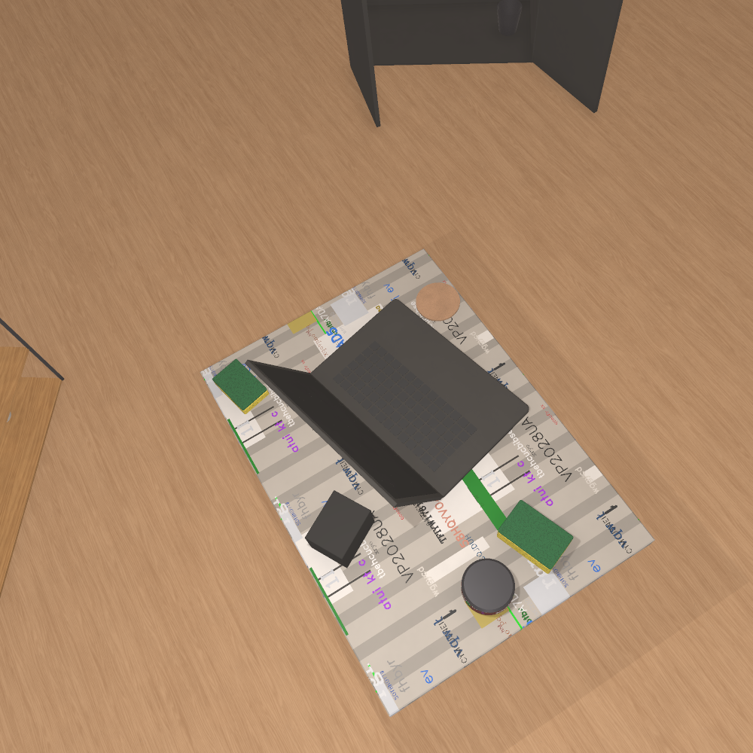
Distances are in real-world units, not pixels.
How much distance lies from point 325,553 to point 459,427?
1.060 ft

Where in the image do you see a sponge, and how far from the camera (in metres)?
(240,386), 1.388 metres

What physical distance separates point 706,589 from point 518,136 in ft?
4.86

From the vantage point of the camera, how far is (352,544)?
3.938 ft

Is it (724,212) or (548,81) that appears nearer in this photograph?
(724,212)

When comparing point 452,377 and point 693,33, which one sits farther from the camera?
point 693,33

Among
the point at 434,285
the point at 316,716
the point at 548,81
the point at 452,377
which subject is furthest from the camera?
the point at 548,81

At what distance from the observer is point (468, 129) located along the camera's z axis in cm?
245.5

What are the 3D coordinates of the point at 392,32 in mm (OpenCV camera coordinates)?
(58, -1244, 2682)

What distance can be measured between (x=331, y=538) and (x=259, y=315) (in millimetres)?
1132

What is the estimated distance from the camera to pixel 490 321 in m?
2.13

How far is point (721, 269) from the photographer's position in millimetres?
2137

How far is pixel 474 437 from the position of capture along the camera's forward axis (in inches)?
51.81

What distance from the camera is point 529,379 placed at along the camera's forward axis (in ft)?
6.68

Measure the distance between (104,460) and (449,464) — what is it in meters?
1.15

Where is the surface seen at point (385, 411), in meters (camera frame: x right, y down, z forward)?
(0.017, 0.064, 1.352)

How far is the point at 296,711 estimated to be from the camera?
1.72 m

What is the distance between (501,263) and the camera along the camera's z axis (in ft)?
7.25
